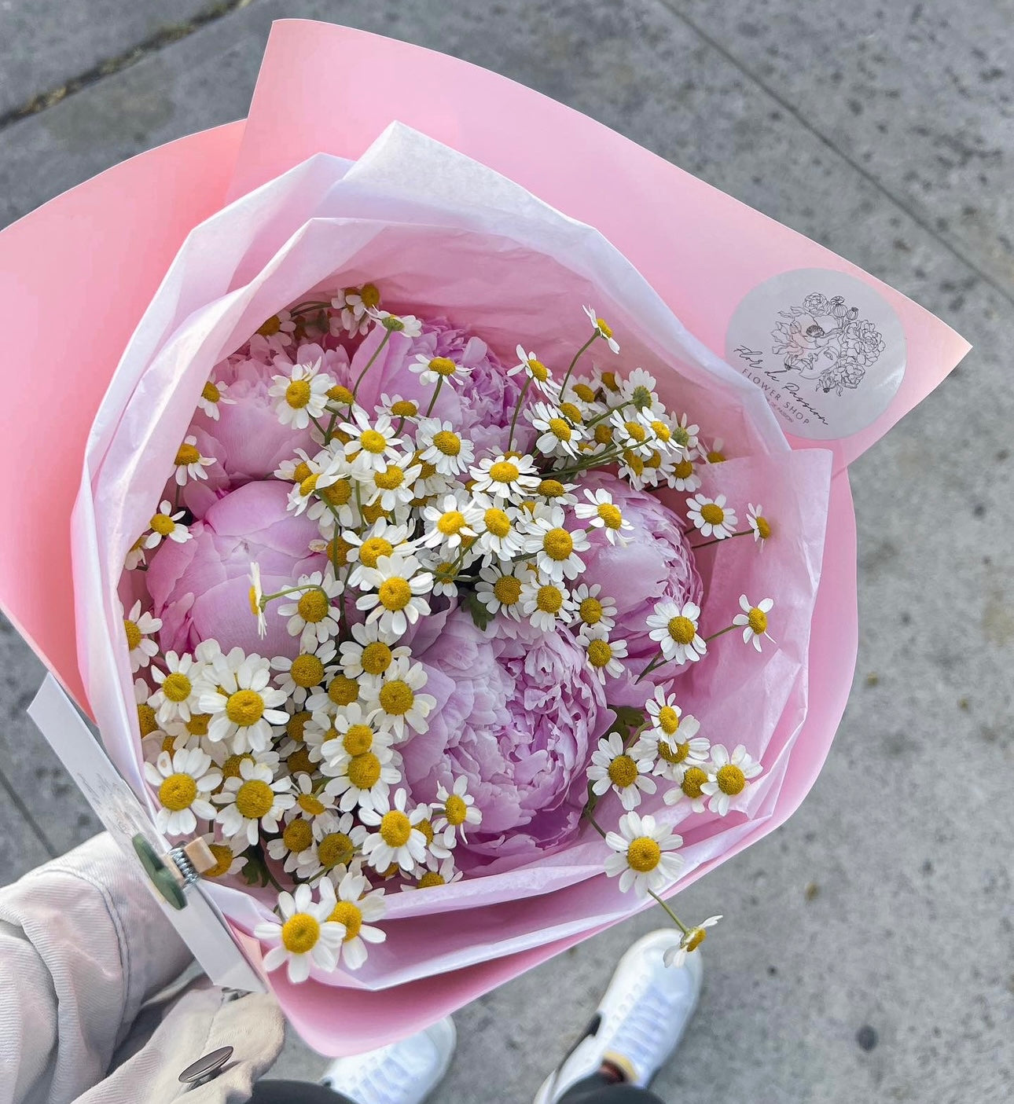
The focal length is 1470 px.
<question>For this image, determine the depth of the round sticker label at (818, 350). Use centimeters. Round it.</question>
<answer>The estimated depth of the round sticker label at (818, 350) from the camera is 63 centimeters.</answer>
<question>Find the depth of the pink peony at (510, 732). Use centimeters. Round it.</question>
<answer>The z-distance from the camera to the pink peony at (510, 732) is 56 centimeters.</answer>
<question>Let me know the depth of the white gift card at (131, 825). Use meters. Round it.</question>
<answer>The white gift card at (131, 825) appears at a camera distance of 0.54 meters.</answer>
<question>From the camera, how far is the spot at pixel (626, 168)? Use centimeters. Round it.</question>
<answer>The distance from the camera to the spot at pixel (626, 168) is 61 centimeters.</answer>
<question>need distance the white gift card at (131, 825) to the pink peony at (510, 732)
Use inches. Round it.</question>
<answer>The 3D distance between the white gift card at (131, 825) and the pink peony at (510, 732) comes to 6 inches.</answer>
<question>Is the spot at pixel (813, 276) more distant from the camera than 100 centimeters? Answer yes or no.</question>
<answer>no</answer>
